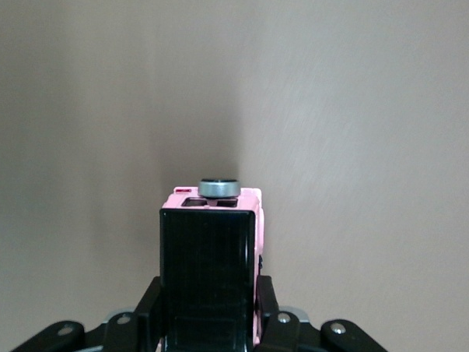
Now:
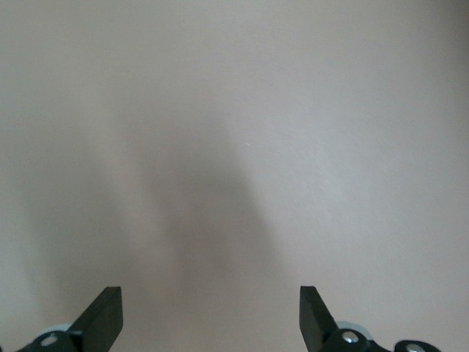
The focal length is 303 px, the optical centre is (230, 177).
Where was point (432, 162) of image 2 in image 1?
out of view
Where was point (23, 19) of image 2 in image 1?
out of view
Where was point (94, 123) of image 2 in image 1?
out of view
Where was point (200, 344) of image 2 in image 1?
[181, 118]
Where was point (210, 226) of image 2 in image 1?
out of view
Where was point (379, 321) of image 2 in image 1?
out of view
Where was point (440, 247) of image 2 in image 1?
out of view
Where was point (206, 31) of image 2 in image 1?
out of view
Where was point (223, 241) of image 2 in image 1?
out of view
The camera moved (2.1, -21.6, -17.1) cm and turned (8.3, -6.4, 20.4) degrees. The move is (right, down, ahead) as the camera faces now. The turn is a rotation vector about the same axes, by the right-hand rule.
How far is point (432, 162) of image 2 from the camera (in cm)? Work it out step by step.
Match in image 1: out of view, so can't triangulate
Depth by eye ≈ 35.1 cm
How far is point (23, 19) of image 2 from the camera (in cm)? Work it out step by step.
Match in image 1: out of view, so can't triangulate
Depth by eye ≈ 42.0 cm
